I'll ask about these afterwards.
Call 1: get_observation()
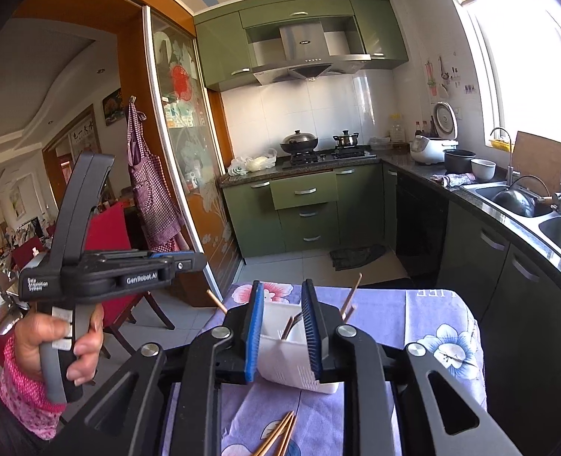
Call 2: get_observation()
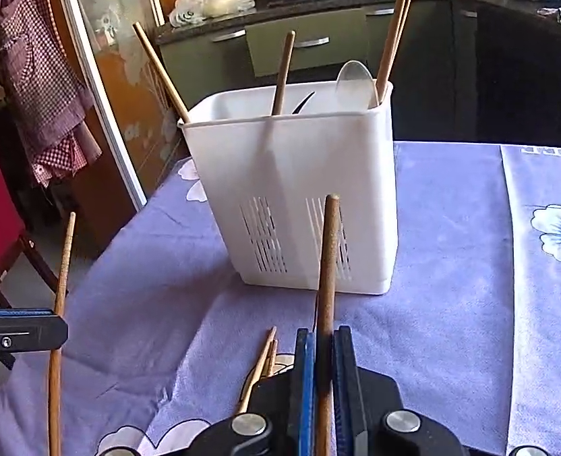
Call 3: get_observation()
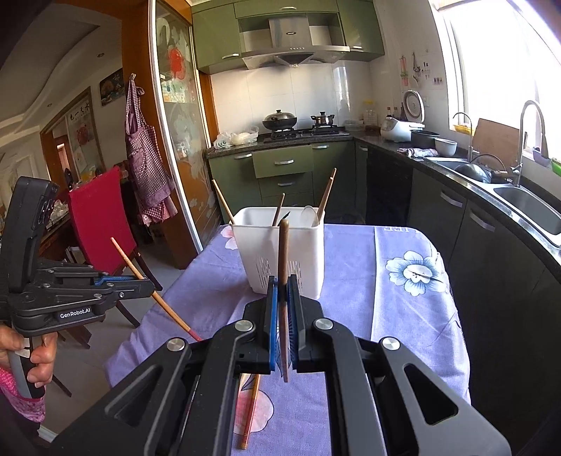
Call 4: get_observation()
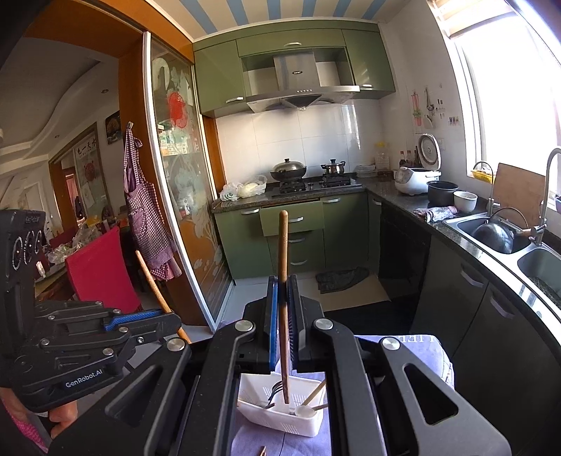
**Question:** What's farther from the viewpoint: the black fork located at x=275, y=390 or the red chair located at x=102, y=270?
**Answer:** The more distant is the red chair.

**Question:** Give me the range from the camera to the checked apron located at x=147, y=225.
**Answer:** 3.6 ft.

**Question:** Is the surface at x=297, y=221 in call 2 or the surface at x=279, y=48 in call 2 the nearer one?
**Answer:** the surface at x=297, y=221 in call 2

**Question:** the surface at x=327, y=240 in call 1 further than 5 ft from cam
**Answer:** yes

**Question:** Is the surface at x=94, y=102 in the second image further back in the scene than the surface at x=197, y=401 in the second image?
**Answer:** yes

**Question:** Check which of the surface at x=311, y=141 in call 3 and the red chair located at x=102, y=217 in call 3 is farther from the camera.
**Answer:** The surface at x=311, y=141 in call 3 is further away.

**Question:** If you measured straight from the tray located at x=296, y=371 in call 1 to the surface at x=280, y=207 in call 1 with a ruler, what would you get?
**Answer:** About 4.7 ft apart.

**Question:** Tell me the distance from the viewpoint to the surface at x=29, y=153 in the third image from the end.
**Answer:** It's roughly 4.1 ft from the lens.

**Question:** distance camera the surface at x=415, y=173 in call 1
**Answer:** 3.5 ft.

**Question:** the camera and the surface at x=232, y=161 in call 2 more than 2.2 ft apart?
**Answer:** no

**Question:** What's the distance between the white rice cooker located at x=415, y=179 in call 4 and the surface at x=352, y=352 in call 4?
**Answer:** I get 4.6 ft.

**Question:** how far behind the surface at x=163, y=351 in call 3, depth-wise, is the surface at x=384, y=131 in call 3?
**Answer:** Something like 4.0 ft.

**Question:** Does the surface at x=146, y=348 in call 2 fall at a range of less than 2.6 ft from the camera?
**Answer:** yes

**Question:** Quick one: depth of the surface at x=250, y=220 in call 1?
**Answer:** 6.1 ft or so.

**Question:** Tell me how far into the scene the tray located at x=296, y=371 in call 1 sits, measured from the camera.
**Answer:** 0.9 ft.

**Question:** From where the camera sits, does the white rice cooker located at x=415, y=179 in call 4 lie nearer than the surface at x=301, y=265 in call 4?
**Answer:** yes

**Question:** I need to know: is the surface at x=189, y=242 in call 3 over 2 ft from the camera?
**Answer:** yes

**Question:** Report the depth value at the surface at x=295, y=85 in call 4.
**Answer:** Looks like 5.0 ft.

